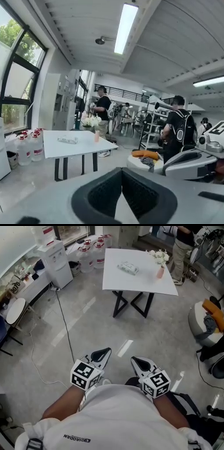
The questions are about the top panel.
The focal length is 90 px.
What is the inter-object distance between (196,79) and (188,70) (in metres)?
0.716

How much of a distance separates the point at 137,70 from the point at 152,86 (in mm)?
925

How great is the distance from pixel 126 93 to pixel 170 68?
2.883 meters

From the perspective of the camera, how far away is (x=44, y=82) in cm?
194.2

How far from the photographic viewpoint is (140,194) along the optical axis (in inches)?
2.25

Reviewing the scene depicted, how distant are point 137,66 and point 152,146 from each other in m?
2.956

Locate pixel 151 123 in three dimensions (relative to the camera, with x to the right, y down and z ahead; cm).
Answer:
(146.1, 40.1, 305.5)

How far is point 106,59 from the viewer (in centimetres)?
292.9

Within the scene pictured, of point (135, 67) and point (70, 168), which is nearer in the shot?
point (70, 168)

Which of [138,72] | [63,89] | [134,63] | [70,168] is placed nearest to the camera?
[70,168]

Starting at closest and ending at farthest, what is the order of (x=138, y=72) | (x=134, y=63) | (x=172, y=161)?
(x=172, y=161) < (x=134, y=63) < (x=138, y=72)

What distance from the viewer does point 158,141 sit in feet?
8.652

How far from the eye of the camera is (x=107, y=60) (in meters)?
3.036

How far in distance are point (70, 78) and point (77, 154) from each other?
3.647m

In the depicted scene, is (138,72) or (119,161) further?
(138,72)

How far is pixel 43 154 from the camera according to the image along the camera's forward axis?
145.4 centimetres

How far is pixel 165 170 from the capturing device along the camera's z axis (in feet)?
0.412

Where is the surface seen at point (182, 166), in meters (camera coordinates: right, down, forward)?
(0.124, 0.093, 0.106)

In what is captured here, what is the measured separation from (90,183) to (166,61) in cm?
306.6

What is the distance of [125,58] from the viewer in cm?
236.3

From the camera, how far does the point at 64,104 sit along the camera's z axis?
97.23 inches

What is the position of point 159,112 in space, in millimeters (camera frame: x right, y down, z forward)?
(1829, -3, 3084)

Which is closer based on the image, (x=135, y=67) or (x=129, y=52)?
(x=129, y=52)
